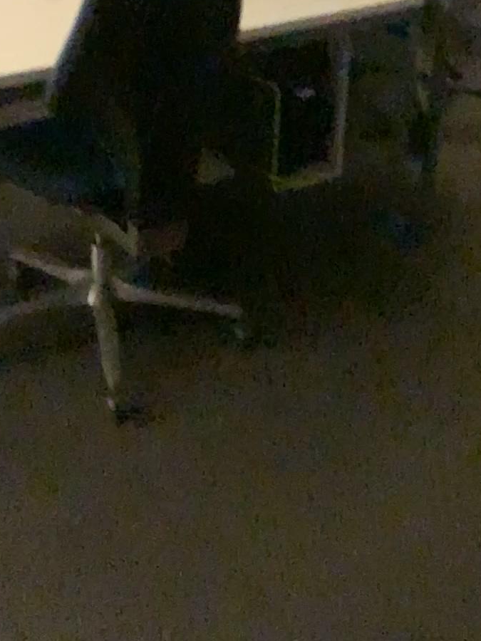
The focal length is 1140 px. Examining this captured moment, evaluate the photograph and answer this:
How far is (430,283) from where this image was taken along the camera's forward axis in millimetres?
2985

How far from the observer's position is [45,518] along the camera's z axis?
217 cm

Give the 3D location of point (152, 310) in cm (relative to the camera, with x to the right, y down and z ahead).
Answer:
(-21, -3, 277)

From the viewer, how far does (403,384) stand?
2580 millimetres

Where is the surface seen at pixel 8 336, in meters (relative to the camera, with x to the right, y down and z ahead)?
(-0.53, 0.03, 2.62)

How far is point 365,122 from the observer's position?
3.39 meters

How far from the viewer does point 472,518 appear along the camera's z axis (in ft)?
7.24

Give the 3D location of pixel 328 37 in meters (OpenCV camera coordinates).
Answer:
(0.23, -0.75, 2.96)

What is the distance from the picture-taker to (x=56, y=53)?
7.09 ft

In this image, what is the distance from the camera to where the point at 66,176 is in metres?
2.45

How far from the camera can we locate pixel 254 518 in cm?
219

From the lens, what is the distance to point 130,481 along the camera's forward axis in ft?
7.45
